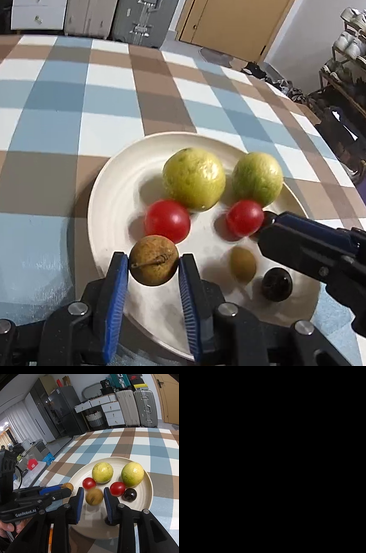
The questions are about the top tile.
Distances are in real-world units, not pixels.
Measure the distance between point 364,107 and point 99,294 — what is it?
1.651 meters

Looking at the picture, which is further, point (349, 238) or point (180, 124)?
point (180, 124)

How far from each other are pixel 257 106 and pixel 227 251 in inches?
12.51

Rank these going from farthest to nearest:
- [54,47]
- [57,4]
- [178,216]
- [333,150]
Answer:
[57,4] > [333,150] > [54,47] > [178,216]

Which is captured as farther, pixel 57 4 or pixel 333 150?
pixel 57 4

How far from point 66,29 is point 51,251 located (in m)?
1.592

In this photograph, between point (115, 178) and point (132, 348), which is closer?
point (132, 348)

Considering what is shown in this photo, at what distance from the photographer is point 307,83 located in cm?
189.4

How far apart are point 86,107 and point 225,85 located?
270 millimetres

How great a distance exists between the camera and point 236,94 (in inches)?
16.73

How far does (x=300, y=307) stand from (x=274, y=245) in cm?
8.8

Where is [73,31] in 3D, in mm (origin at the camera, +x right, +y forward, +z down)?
(-641, 1262, -944)

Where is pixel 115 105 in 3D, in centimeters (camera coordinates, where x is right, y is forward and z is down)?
(-7.5, 27.5, -8.9)

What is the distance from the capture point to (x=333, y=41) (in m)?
1.566

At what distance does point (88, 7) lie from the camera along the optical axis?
1.166 meters

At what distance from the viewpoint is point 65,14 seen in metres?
1.157

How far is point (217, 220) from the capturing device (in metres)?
0.213

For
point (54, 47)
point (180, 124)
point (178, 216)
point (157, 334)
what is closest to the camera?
point (157, 334)

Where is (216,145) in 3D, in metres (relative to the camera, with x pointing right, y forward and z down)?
(0.033, 0.247, -0.036)

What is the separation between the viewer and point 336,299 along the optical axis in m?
0.099

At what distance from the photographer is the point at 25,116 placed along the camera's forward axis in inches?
8.43

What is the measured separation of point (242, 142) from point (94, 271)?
24.3cm

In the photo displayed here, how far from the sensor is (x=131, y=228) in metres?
0.177
